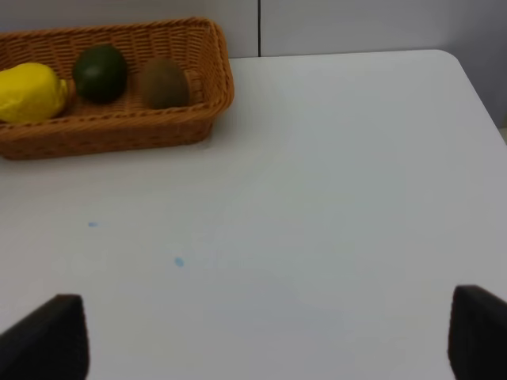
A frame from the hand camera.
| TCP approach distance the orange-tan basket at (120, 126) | 37.5 centimeters |
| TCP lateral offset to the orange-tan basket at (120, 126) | 13.7 centimeters left |
